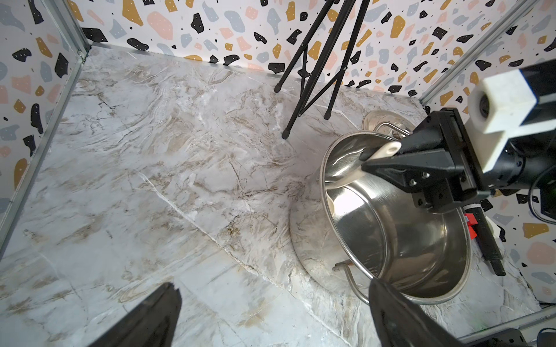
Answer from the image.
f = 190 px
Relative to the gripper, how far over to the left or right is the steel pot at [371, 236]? Right by 22.6 cm.
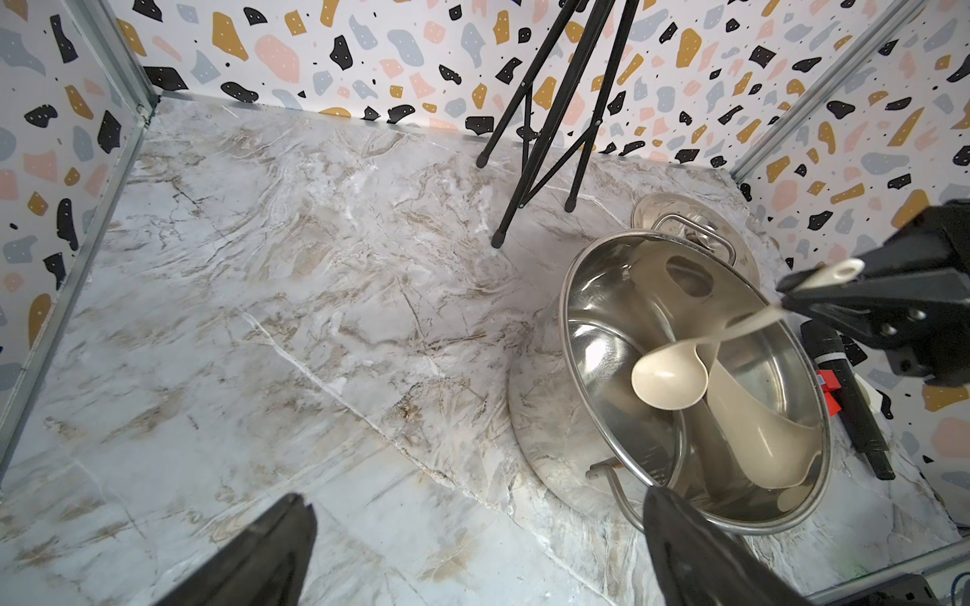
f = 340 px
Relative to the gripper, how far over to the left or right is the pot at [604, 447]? Right by 8.9 cm.
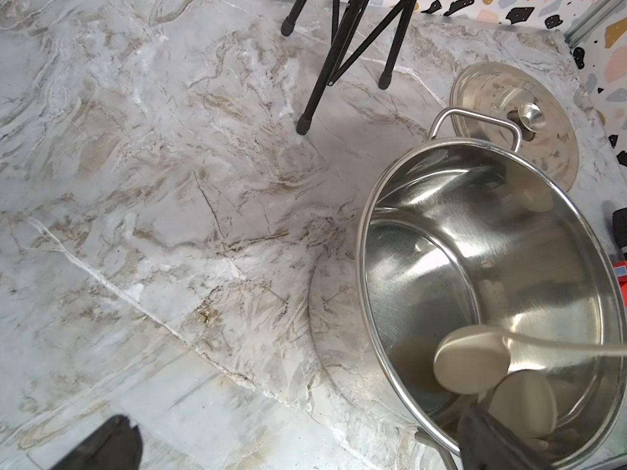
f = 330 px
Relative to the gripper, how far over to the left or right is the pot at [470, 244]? Right by 22.8 cm.
